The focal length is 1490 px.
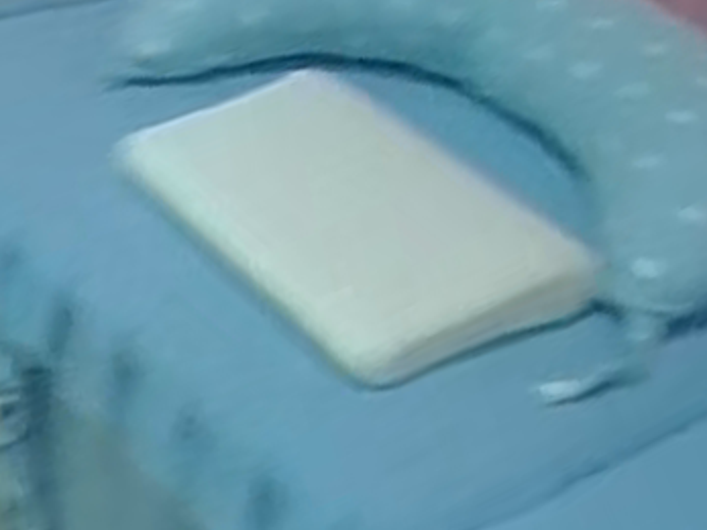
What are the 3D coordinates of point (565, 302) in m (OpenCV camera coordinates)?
(0.185, 0.033, 1.298)

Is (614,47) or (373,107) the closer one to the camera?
(614,47)

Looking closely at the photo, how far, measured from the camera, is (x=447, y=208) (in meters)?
1.543

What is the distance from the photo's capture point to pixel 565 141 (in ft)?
5.361

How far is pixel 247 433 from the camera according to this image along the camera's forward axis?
1202mm

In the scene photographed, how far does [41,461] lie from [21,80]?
47.5 cm

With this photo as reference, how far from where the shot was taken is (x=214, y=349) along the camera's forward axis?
127.4cm

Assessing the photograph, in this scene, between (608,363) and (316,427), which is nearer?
(316,427)

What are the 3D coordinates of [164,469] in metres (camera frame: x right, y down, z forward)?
(-0.156, 0.168, 1.227)

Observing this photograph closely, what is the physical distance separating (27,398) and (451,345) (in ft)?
1.456

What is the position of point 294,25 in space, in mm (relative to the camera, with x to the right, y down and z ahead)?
(-74, -300, 1862)

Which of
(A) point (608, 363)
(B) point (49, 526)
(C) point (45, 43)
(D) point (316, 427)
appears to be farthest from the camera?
(C) point (45, 43)

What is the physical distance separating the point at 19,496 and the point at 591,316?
631 millimetres

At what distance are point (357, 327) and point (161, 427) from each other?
232mm

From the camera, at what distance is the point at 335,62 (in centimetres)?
182.2

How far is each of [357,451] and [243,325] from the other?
0.557ft

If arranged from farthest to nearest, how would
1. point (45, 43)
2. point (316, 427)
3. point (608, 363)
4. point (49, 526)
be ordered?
point (45, 43) → point (49, 526) → point (608, 363) → point (316, 427)

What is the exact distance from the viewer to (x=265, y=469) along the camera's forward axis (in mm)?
1159

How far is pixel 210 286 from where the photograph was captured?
1.329 meters

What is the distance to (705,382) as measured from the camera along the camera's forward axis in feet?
4.226

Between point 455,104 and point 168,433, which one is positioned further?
point 455,104

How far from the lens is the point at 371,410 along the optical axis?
1241 mm

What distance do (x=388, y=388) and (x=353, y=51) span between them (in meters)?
0.694
